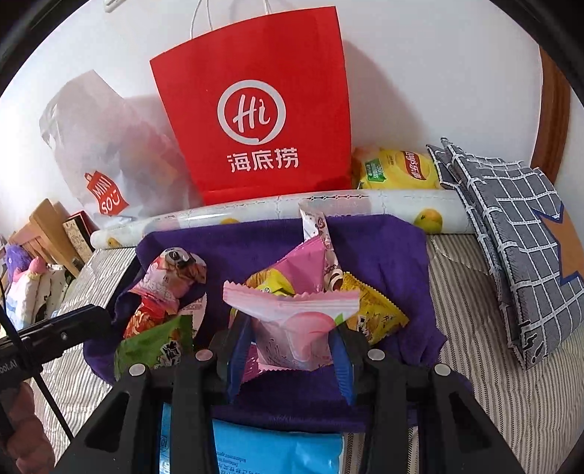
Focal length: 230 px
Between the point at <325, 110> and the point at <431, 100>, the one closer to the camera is the point at <325, 110>.
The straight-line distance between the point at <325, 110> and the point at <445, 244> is 22.0 centimeters.
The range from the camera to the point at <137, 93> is 29.5 centimeters.
